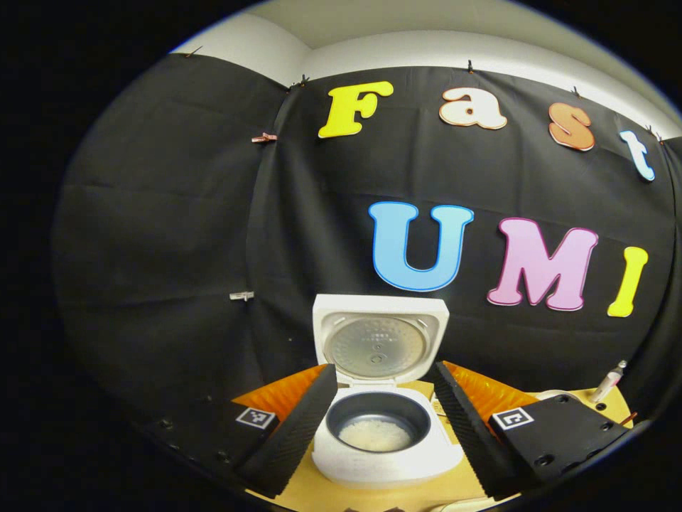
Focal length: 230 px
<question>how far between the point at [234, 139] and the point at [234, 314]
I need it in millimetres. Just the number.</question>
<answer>798</answer>
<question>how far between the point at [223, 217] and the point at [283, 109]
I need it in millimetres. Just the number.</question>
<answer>622</answer>
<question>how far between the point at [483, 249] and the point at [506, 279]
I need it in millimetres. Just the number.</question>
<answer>123</answer>
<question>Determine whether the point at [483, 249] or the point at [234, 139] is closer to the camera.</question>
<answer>point at [483, 249]</answer>
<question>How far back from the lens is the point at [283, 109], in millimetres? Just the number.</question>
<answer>835</answer>
